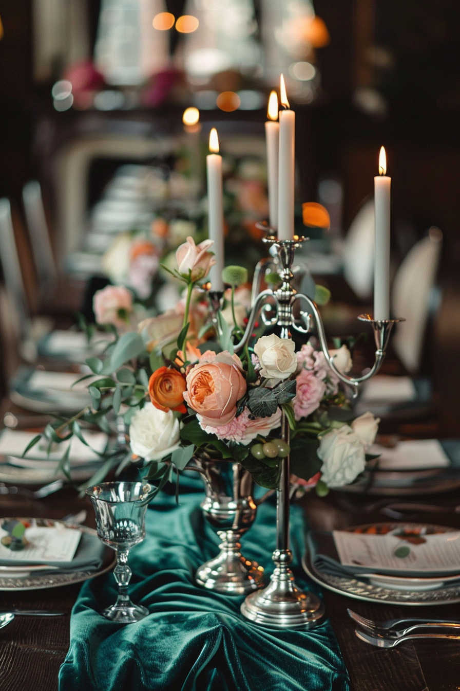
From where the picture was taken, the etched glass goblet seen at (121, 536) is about 53.3 in away.
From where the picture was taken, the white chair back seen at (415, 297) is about 126.0 in away.
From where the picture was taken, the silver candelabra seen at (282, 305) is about 54.2 in away.
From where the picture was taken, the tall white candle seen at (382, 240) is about 51.5 in away.
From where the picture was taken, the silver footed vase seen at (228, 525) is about 57.4 in away.
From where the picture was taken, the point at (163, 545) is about 61.3 in away.
